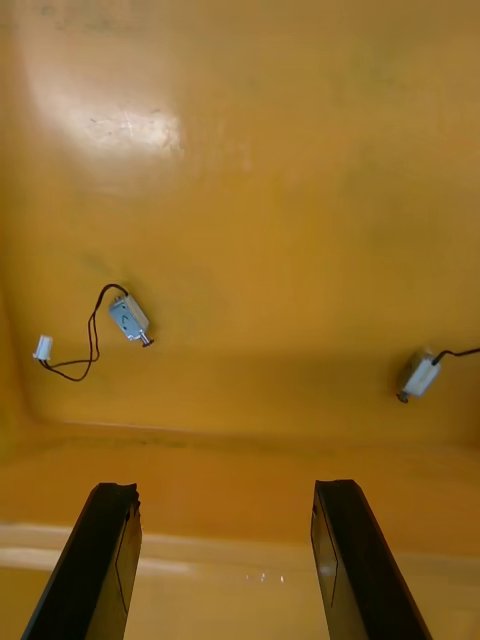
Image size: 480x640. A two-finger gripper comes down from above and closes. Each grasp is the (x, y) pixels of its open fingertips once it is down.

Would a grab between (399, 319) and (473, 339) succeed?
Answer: No

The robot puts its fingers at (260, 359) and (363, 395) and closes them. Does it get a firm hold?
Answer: No

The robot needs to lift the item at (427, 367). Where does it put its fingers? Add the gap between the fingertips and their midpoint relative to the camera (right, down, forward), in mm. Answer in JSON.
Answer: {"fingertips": [[384, 365], [441, 386]], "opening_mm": 33, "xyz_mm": [95, 34, 203]}

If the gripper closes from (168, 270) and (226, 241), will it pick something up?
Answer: No

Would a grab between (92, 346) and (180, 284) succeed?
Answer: Yes

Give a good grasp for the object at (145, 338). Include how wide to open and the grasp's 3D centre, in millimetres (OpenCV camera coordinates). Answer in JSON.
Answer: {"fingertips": [[108, 331], [162, 302]], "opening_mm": 34, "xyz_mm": [-49, 4, 202]}

